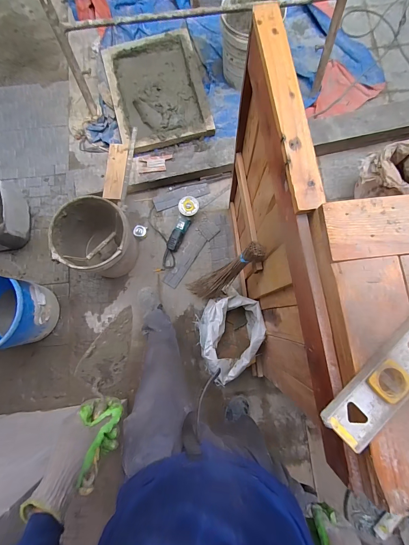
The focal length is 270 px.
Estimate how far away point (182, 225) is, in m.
1.318
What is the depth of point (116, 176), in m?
1.329
